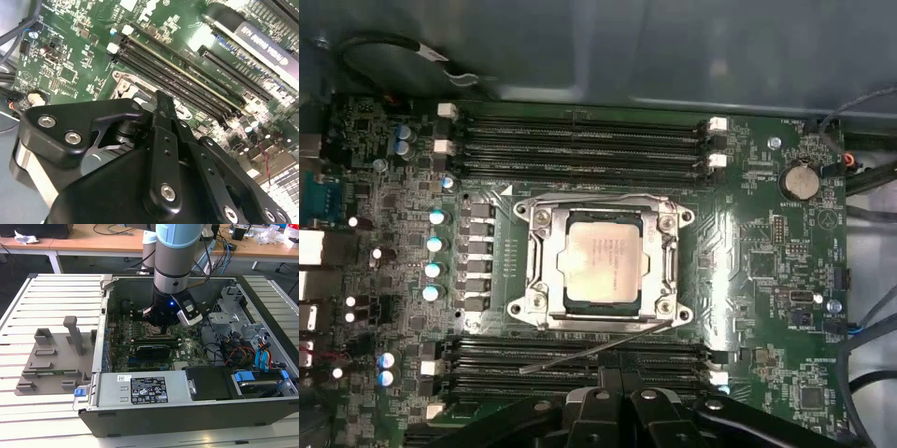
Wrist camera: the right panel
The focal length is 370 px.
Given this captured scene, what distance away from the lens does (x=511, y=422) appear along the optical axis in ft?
0.320

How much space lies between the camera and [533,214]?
209mm

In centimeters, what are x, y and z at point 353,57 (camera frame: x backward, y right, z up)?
(-17.3, -11.6, 8.1)

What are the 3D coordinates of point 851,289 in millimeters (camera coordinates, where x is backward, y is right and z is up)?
(-210, 146, -35)

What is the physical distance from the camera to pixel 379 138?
0.704 feet

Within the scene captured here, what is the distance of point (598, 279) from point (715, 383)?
0.082 metres

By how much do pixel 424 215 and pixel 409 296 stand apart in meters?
0.046

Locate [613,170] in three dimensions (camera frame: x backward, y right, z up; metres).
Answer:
(-0.216, 0.009, 0.034)

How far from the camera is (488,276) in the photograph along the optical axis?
8.21 inches

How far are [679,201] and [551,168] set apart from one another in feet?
0.253

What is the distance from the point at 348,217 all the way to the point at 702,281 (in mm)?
207

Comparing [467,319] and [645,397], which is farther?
[467,319]

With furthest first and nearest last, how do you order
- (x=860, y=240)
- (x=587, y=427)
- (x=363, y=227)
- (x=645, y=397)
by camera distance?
(x=860, y=240)
(x=363, y=227)
(x=645, y=397)
(x=587, y=427)

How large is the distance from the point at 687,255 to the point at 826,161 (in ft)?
0.341

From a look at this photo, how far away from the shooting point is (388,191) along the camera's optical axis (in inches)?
8.35

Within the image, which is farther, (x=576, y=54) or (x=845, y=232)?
(x=845, y=232)

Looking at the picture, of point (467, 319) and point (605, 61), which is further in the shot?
point (467, 319)

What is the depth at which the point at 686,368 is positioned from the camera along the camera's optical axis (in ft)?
0.673

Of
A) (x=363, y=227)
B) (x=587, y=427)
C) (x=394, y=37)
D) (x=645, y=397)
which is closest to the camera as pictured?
(x=587, y=427)

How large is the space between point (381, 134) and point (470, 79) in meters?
0.066

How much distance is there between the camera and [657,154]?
218 millimetres

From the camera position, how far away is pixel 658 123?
8.61 inches

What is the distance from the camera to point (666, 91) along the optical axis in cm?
20.3
